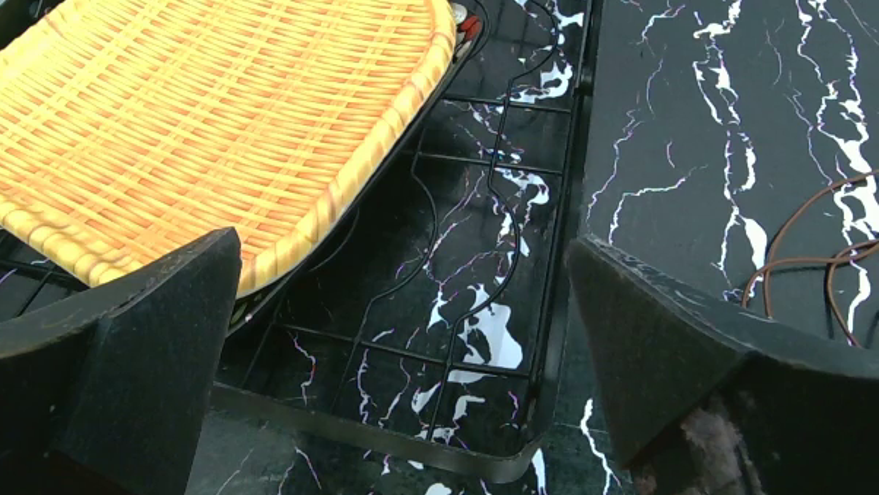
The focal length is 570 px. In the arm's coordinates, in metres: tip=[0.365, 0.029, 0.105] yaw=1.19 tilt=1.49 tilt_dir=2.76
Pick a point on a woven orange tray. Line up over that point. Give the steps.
Woven orange tray: at (193, 70)
Going straight down, the gripper lands at: (413, 363)
Gap right in the image: about -0.106 m
Gap up in the image: about 0.129 m
Image right, in the arm's axes = (cos(yaw), sin(yaw)) = (cos(1.19), sin(1.19)) = (0.372, 0.928)
Image up, in the arm's axes = (-sin(yaw), cos(yaw)) = (-0.928, 0.372)
Move = gap right * image right + gap up * image up = -0.106 * (0.372, 0.928) + 0.129 * (-0.928, 0.372) = (-0.159, -0.050) m
Target = tip + move = (0.365, 0.029) + (-0.159, -0.050) = (0.206, -0.021) m
Length of the move = sqrt((-0.159)^2 + (-0.050)^2) = 0.167 m
Lined up to begin with (within 0.02 m)? 0.167 >= 0.02, so no
